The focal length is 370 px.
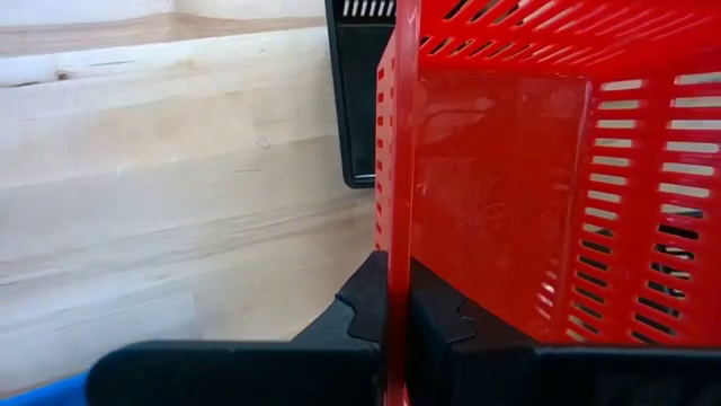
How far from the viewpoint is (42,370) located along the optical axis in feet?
0.764

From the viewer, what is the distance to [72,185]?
24.8 centimetres

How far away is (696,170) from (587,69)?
0.067 metres

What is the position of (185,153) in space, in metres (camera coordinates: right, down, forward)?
(-0.127, -0.038, 0.260)

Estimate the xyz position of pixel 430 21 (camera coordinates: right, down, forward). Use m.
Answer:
(0.026, -0.070, 0.139)

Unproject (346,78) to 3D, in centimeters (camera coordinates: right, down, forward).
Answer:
(-1.3, -10.1, 28.7)

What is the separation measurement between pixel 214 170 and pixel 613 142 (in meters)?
0.248

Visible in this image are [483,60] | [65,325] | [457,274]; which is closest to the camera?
[483,60]

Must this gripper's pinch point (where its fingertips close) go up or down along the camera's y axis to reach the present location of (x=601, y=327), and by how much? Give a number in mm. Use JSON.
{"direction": "down", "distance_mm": 43}

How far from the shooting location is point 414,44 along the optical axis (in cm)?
7.5

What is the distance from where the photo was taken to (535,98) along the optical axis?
0.186m

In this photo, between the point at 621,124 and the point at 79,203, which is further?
the point at 79,203

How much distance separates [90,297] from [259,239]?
4.65 inches

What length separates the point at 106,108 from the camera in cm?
25.3

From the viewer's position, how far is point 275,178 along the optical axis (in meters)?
0.270

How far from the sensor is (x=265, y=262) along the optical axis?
0.264 meters

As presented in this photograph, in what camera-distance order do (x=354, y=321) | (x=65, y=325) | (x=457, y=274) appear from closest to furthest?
(x=354, y=321)
(x=457, y=274)
(x=65, y=325)

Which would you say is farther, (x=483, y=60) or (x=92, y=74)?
(x=92, y=74)

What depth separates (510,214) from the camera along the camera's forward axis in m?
0.192

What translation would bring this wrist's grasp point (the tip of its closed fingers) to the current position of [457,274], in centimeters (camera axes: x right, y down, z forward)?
(4.0, 1.7, 8.2)

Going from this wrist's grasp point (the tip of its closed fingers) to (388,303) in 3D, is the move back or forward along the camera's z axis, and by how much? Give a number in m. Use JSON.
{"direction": "back", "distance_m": 0.035}

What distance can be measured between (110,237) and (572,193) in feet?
0.970

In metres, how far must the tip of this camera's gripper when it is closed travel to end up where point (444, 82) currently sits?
0.108

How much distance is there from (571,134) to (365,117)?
0.147 m

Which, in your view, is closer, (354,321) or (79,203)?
(354,321)

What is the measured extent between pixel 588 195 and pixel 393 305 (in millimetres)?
161

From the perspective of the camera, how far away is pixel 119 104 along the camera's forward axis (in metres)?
0.255
